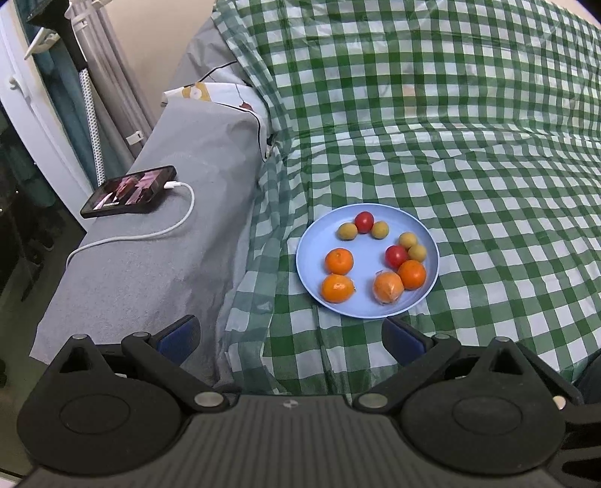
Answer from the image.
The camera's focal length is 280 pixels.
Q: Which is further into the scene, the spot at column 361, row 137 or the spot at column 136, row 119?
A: spot at column 136, row 119
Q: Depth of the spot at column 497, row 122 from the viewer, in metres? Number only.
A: 0.532
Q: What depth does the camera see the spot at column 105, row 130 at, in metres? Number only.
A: 0.631
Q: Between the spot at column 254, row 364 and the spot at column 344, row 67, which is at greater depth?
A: spot at column 344, row 67
